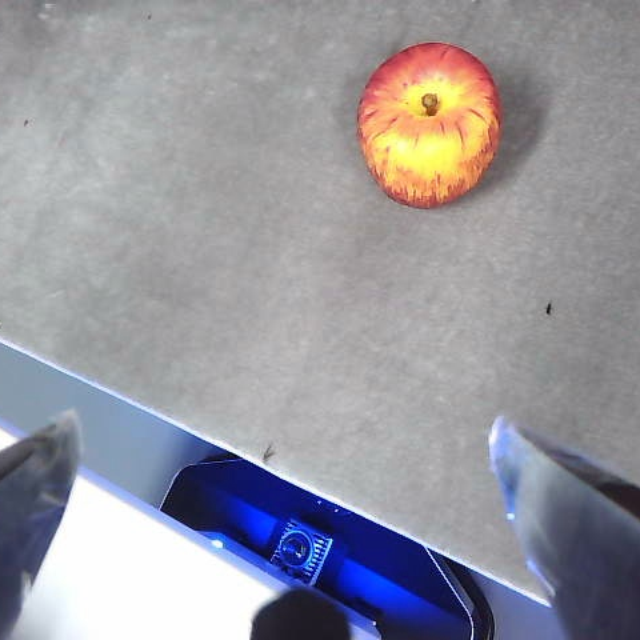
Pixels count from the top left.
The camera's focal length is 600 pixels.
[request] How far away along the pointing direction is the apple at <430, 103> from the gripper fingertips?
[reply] ~7 inches
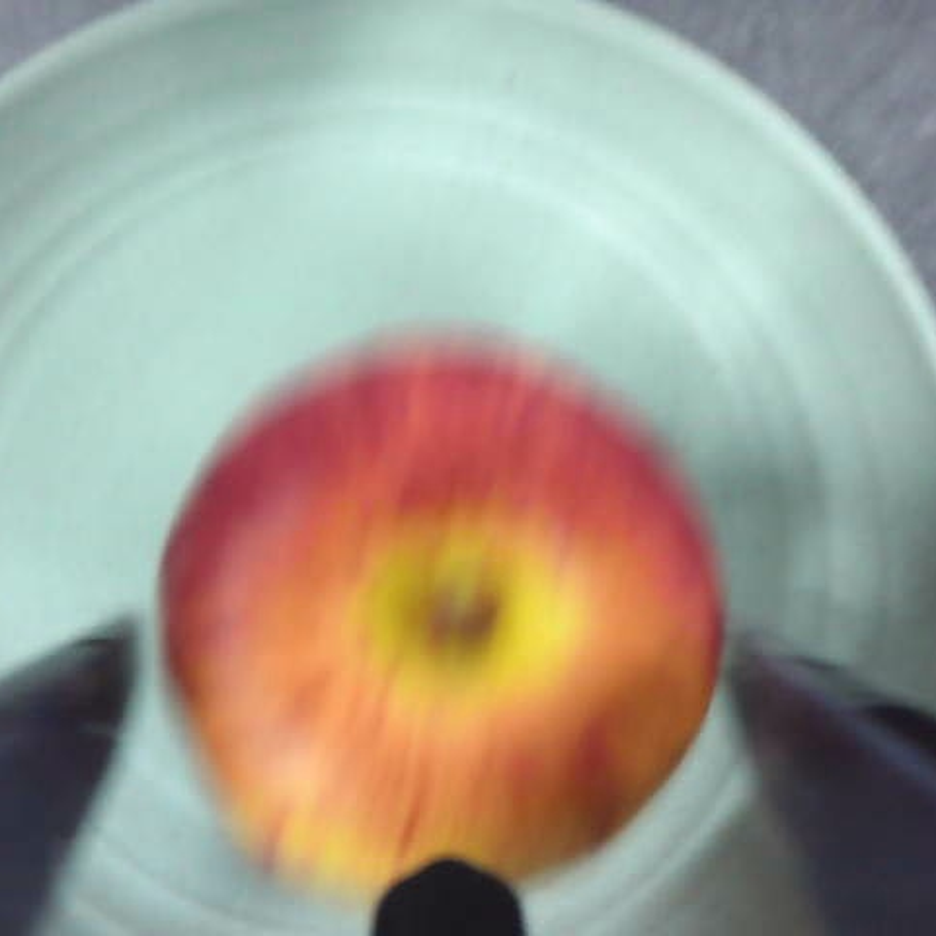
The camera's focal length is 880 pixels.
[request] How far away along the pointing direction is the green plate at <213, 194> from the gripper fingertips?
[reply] ~3 inches
